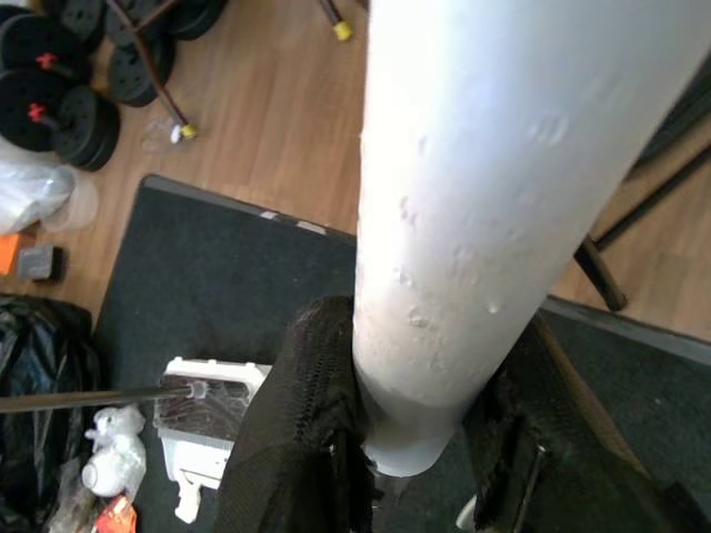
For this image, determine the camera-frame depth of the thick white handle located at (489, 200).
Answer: 68mm
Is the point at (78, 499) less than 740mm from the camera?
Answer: nope
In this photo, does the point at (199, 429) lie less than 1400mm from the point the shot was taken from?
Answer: yep
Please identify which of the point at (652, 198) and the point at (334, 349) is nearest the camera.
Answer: the point at (334, 349)
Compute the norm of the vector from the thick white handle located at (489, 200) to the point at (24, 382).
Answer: 1095mm
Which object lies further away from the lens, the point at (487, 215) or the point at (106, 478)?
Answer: the point at (106, 478)
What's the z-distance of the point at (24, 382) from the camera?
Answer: 892mm
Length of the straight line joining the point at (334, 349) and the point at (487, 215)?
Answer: 32mm
